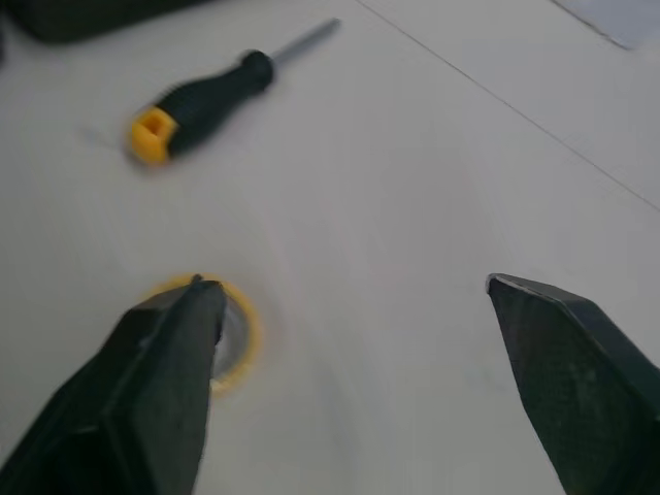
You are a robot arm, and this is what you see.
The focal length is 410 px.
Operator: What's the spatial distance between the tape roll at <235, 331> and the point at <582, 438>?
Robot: 4.8 inches.
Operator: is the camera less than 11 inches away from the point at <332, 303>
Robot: Yep.
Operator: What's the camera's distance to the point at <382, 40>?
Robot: 10.7 inches.
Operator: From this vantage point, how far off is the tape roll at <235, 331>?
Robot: 6.2 inches.
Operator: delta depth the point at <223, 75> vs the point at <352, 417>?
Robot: 1.2 inches.
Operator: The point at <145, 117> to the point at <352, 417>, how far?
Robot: 5.9 inches.
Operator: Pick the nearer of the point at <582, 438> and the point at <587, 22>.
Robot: The point at <582, 438>.
